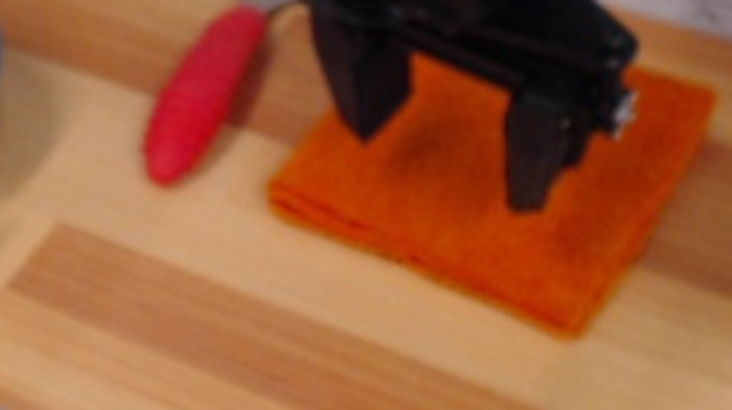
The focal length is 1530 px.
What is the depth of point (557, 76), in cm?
38.6
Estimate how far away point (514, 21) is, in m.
0.382
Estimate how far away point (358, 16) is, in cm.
41.8
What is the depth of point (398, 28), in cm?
41.7
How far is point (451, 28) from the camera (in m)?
0.409
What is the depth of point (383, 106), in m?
0.452
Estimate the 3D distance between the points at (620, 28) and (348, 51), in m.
0.080
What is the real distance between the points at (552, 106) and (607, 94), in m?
0.014
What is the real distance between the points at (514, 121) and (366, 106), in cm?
6.0
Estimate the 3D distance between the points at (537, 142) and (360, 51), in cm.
6.1
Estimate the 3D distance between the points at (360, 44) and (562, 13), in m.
0.065
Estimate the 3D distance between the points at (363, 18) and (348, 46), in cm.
0.9
